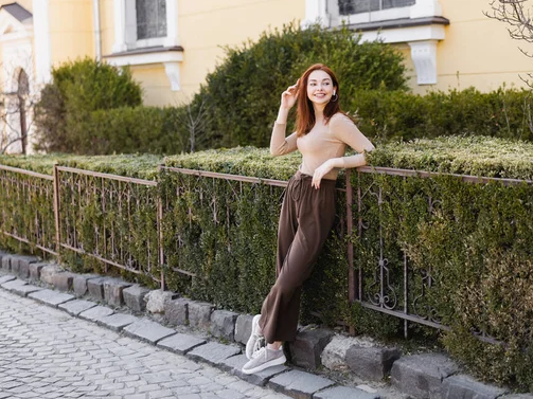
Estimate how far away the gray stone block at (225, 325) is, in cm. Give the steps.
Edge pixels: (225, 310), (220, 339)
Physical span ≈ 23.4 cm
Apparent span = √((225 - 220)² + (339 - 310)²) = 29 px
Focal length ≈ 740 px
Depth = focal length · physical span / apparent span = 740 · 23.4 / 29 = 597.1 cm
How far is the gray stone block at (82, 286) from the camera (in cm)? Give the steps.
Edge pixels: (73, 277), (97, 277)
Physical span ≈ 24.6 cm
Apparent span = 97 - 73 = 24 px
Depth = focal length · physical span / apparent span = 740 · 24.6 / 24 = 758.5 cm
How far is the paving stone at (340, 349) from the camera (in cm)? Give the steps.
Edge pixels: (328, 368), (364, 338)
Physical span ≈ 32.2 cm
Apparent span = √((364 - 328)² + (368 - 338)²) = 47 px
Depth = focal length · physical span / apparent span = 740 · 32.2 / 47 = 507.0 cm
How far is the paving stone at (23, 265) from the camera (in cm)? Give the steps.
Edge pixels: (10, 261), (37, 261)
Physical span ≈ 30.8 cm
Apparent span = 37 - 10 = 27 px
Depth = focal length · physical span / apparent span = 740 · 30.8 / 27 = 844.1 cm
